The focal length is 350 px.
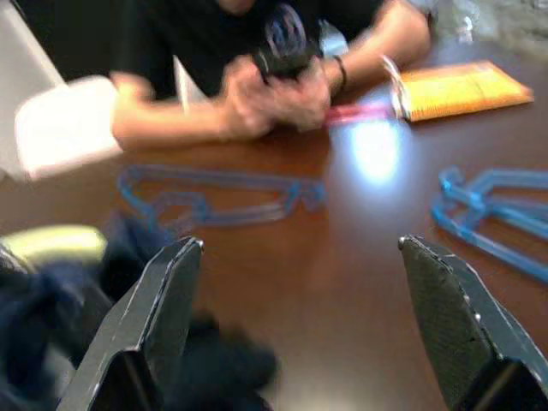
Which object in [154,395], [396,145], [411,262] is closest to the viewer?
[154,395]

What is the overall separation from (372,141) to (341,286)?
216mm

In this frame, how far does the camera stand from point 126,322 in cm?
6.9

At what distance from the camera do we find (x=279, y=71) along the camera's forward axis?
38.6 cm

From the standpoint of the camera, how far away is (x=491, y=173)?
0.340 metres

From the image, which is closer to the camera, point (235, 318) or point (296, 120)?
point (235, 318)

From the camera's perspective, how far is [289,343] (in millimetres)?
257

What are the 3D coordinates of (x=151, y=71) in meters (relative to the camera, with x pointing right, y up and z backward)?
(-0.240, 0.255, -0.665)

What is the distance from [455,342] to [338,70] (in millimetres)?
491

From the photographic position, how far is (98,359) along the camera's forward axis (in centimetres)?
6.2

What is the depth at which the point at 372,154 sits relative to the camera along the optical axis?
0.408 m

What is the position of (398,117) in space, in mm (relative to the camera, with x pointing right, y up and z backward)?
(158, 113, -453)

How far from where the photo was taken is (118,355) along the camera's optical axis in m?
0.063

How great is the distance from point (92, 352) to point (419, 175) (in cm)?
35.4

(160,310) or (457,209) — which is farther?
(457,209)

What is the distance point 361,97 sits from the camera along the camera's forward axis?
1.713 feet

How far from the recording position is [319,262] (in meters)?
0.307

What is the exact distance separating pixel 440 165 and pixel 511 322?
0.327 m

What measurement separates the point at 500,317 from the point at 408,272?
0.123ft

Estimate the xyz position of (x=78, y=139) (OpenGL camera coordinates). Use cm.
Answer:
(-46.9, 15.1, -81.7)

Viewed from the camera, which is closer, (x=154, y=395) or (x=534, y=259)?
(x=154, y=395)

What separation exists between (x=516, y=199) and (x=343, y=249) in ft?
0.524

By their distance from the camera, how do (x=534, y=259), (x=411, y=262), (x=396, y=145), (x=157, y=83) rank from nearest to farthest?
(x=411, y=262)
(x=534, y=259)
(x=396, y=145)
(x=157, y=83)
